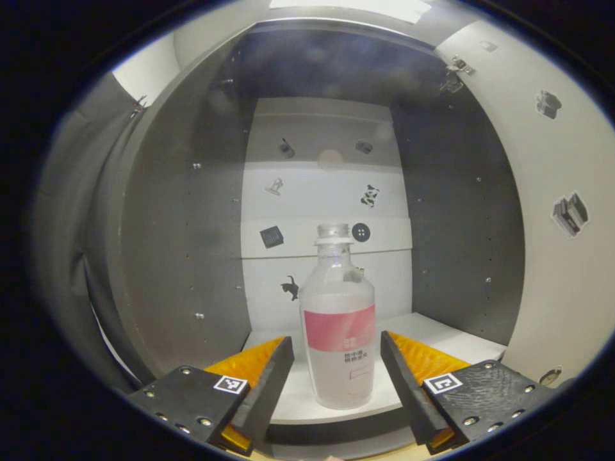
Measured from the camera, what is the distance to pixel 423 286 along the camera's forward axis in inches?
14.83

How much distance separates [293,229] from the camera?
410mm

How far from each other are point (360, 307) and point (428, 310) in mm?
335

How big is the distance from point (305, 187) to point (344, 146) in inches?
6.16

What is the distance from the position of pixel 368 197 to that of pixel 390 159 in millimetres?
142

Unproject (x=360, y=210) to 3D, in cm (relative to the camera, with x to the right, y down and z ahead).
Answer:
(11.4, -4.8, 42.7)

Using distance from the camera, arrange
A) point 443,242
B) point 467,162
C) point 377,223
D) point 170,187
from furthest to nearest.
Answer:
point 377,223
point 443,242
point 467,162
point 170,187

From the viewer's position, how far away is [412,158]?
0.401m

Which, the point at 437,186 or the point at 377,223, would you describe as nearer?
the point at 437,186

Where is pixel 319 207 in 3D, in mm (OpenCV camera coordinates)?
(25, -55, 422)

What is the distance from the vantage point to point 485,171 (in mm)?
204

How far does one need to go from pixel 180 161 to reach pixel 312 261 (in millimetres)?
314

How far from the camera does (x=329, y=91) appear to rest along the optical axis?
0.434 meters

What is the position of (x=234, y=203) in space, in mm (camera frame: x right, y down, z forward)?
(-136, -55, 359)

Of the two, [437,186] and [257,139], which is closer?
[437,186]

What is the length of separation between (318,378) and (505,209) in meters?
0.315

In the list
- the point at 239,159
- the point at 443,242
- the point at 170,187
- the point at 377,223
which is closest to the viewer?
the point at 170,187

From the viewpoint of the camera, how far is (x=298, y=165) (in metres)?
0.437

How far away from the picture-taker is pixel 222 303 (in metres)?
0.250

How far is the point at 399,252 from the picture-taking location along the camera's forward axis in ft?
1.384

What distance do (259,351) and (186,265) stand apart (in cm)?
11.2

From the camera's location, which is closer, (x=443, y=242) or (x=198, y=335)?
(x=198, y=335)

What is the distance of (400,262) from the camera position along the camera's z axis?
420 mm
